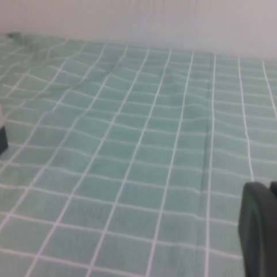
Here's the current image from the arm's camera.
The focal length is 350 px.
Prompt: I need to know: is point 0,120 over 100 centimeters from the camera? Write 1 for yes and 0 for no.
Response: 0

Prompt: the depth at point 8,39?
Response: 80.5 centimeters

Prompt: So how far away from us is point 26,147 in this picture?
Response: 44.7 centimeters

